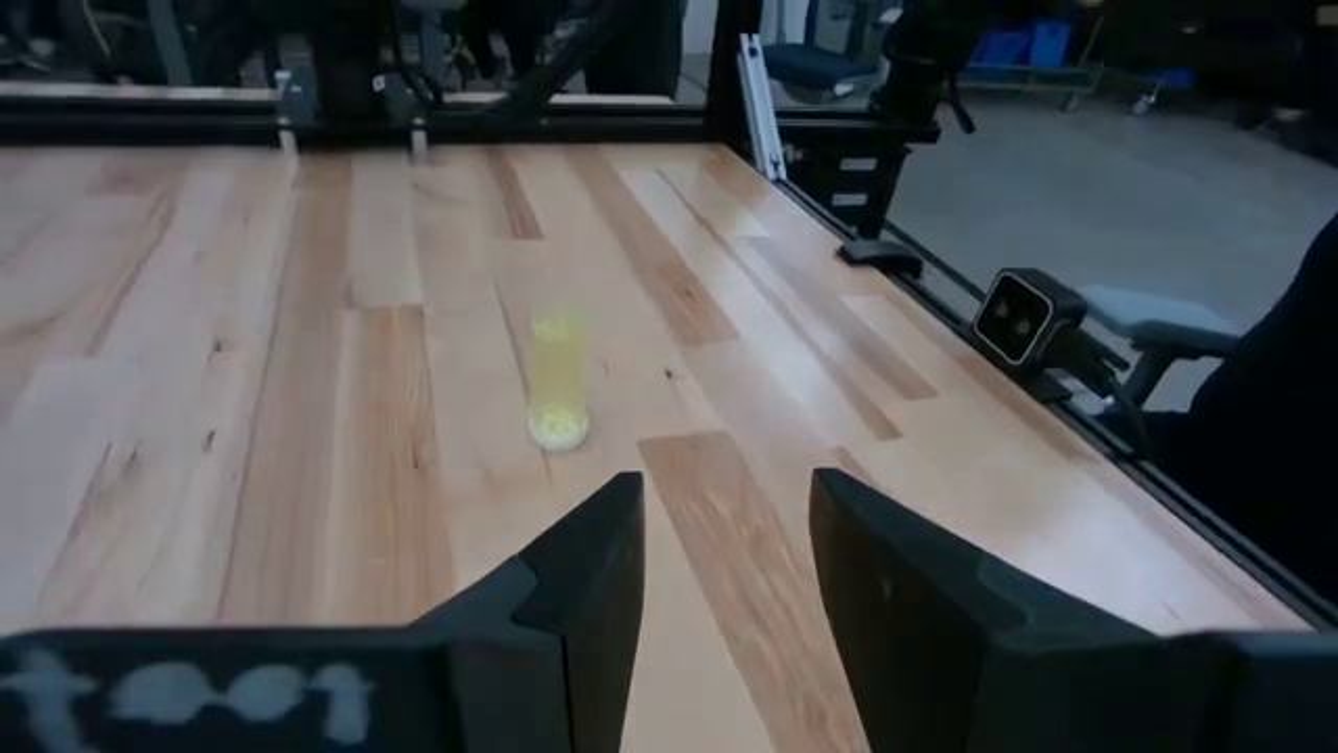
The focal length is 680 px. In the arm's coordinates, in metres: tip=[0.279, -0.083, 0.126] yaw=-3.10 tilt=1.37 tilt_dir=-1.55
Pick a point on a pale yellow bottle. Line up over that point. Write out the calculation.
Pale yellow bottle: at (559, 417)
Spot straight below the gripper: below the image
Offset right in the image ≈ -0.051 m
Offset up in the image ≈ 0.165 m
Image right, in the arm's axes = (cos(yaw), sin(yaw)) = (cos(-3.10), sin(-3.10)) = (-0.999, -0.042)
Image up, in the arm's axes = (-sin(yaw), cos(yaw)) = (0.042, -0.999)
Move = offset right · image right + offset up · image up = -0.051 · (-0.999, -0.042) + 0.165 · (0.042, -0.999) = (0.058, -0.163) m
Goal = tip + move = (0.279, -0.083) + (0.058, -0.163) = (0.337, -0.246) m
Length of the move = √(0.058² + (-0.163)²) = 0.173 m
Already lined up (within 0.02 m)? 0.173 ≥ 0.02, so no
